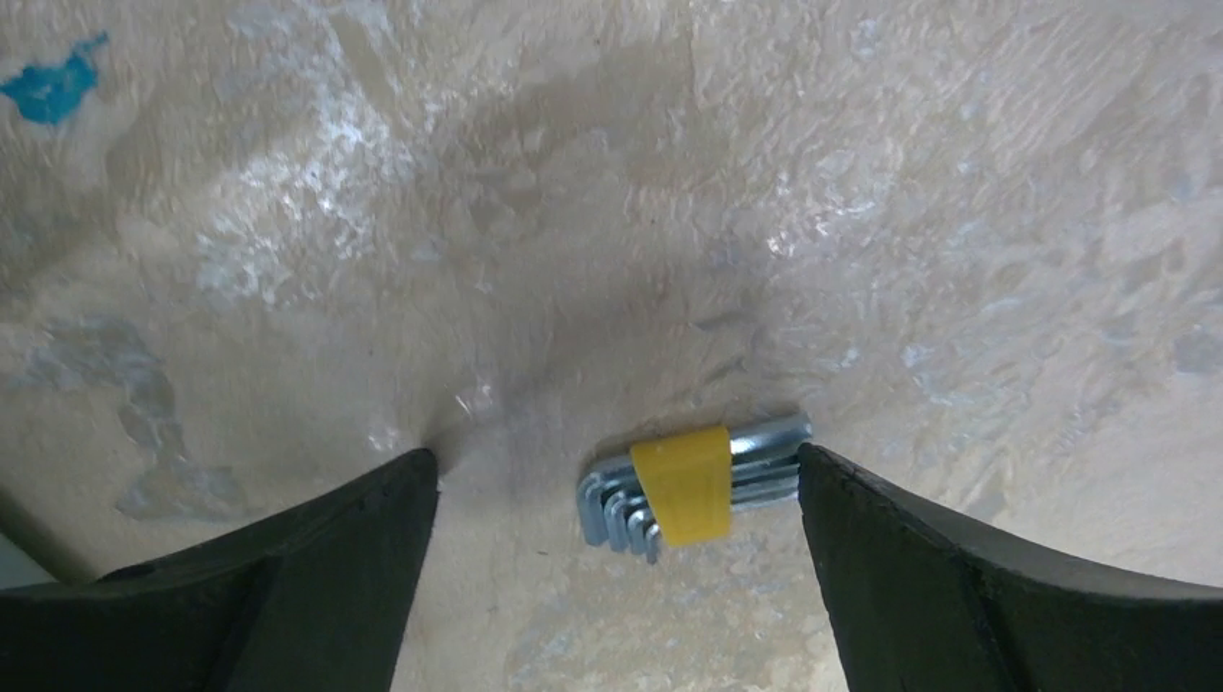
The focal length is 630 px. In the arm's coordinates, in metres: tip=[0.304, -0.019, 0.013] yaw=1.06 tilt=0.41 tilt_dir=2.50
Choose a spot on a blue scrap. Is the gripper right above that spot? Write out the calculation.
Blue scrap: pixel (48, 90)
Going straight down, the gripper lands at: (614, 454)
Gap right in the image ~ -0.101 m
Gap up in the image ~ 0.082 m
Image right, in the arm's axes = (cos(yaw), sin(yaw)) = (cos(1.06), sin(1.06)) = (0.489, 0.872)
Image up, in the arm's axes = (-sin(yaw), cos(yaw)) = (-0.872, 0.489)
Move = gap right * image right + gap up * image up = -0.101 * (0.489, 0.872) + 0.082 * (-0.872, 0.489) = (-0.121, -0.048) m
Target = tip + move = (0.304, -0.019) + (-0.121, -0.048) = (0.183, -0.067) m
Distance to move = sqrt((-0.121)**2 + (-0.048)**2) = 0.130 m
Lined up (within 0.02 m)? 0.130 >= 0.02, so no
